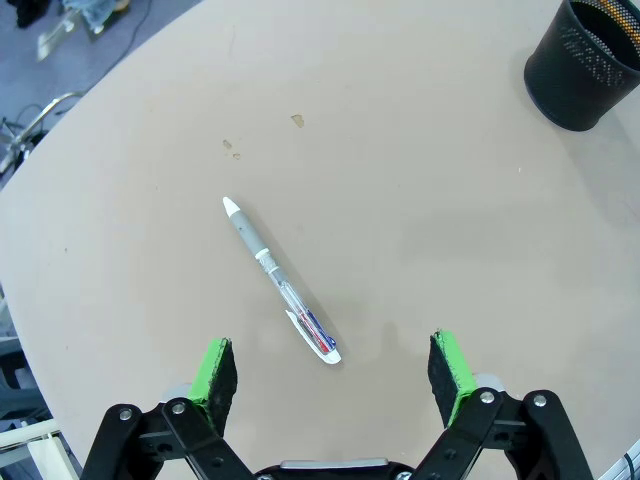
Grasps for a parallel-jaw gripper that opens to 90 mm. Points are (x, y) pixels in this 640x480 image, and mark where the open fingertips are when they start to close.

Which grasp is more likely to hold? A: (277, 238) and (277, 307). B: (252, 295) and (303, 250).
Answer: B

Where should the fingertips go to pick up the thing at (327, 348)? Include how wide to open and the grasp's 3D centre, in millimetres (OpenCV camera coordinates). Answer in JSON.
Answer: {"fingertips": [[266, 299], [298, 260]], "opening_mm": 35, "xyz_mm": [-26, 24, 249]}

